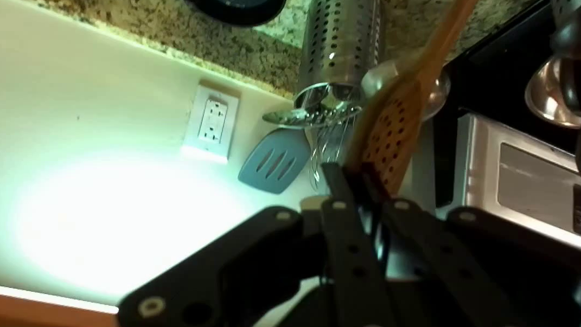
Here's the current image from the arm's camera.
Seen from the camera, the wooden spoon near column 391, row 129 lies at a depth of 0.17 meters.
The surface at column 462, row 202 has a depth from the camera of 0.58 meters.
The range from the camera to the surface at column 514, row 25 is 0.59 meters.
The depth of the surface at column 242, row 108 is 0.64 meters.
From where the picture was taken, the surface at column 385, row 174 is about 0.18 meters away.
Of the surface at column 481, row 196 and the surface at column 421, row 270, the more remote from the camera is the surface at column 481, row 196.
